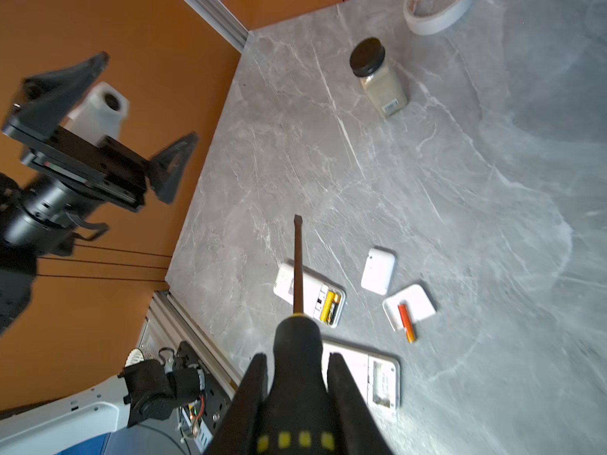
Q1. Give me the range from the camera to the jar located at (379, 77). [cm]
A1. ~32.5 centimetres

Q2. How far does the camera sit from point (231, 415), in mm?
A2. ~67 millimetres

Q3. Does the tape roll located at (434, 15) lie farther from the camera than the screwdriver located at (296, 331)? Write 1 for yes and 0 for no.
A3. 1

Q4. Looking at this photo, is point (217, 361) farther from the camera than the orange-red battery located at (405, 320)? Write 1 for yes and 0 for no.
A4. 1

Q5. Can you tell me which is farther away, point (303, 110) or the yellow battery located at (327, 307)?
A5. point (303, 110)

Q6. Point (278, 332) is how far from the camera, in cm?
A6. ~9.7 centimetres

